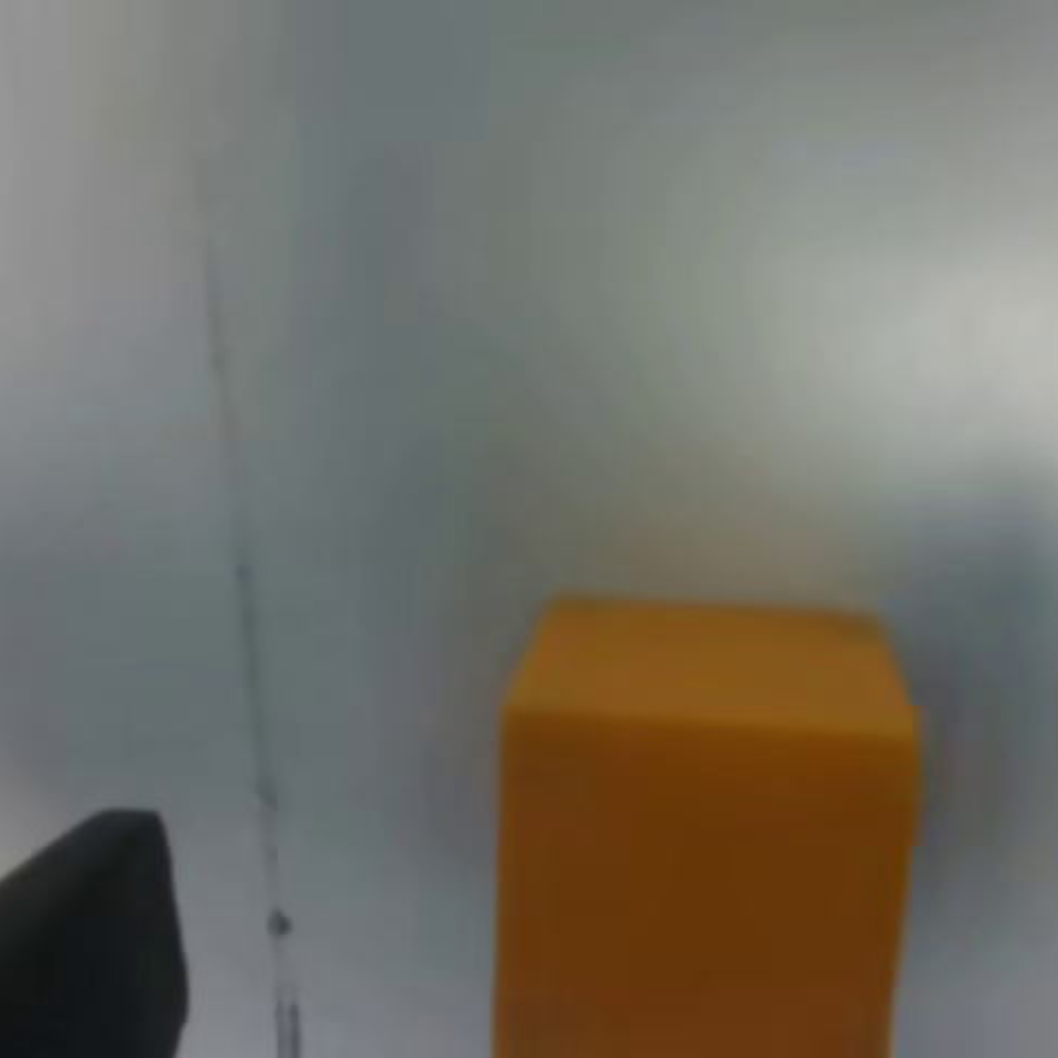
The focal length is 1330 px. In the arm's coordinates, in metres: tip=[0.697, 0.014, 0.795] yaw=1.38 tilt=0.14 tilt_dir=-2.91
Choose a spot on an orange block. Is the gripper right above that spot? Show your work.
Orange block: pixel (704, 816)
Spot straight below the gripper: (680, 831)
Error right in the image ≈ 0.002 m
Error up in the image ≈ 0.002 m
Image right, in the arm's axes = (cos(yaw), sin(yaw)) = (cos(1.38), sin(1.38)) = (0.190, 0.982)
Image up, in the arm's axes = (-sin(yaw), cos(yaw)) = (-0.982, 0.190)
Move = error right × image right + error up × image up = 0.002 × (0.190, 0.982) + 0.002 × (-0.982, 0.190) = (-0.002, 0.002) m
Target = tip + move = (0.697, 0.014) + (-0.002, 0.002) = (0.695, 0.016) m
Distance to move = √((-0.002)² + 0.002²) = 0.003 m
Lined up (within 0.02 m)? 0.003 < 0.02, so yes
